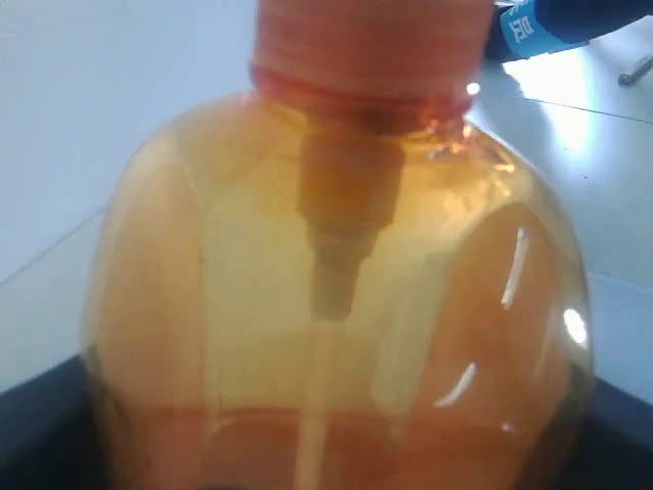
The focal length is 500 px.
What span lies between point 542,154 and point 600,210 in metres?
0.109

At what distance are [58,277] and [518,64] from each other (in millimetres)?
736

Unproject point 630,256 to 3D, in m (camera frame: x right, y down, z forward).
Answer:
(0.250, 0.028, 0.416)

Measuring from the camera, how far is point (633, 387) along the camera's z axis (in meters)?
0.308

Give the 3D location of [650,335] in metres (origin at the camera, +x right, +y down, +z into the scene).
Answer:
(0.222, 0.077, 0.345)

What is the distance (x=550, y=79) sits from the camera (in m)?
0.762

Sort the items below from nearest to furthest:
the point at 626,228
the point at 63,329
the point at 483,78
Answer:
the point at 63,329
the point at 626,228
the point at 483,78

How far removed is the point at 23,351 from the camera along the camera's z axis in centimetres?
29.6

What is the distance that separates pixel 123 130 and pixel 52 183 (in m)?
0.078

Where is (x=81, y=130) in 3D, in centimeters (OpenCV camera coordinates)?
(-17.5, -6.7, 36.5)

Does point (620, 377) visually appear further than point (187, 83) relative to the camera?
No

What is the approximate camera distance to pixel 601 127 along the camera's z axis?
630 millimetres

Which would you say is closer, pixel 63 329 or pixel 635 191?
pixel 63 329

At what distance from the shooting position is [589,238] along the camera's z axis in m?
0.434

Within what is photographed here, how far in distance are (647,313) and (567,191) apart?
0.538 ft

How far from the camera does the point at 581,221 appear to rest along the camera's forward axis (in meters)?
0.455

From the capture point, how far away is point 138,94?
41.4 centimetres

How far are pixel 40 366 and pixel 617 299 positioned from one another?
387mm

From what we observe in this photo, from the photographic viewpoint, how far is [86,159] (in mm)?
375

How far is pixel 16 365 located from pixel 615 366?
360 millimetres

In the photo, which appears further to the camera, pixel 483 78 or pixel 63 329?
pixel 483 78

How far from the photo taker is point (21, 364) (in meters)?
0.289

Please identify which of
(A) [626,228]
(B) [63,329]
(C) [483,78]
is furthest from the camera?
(C) [483,78]
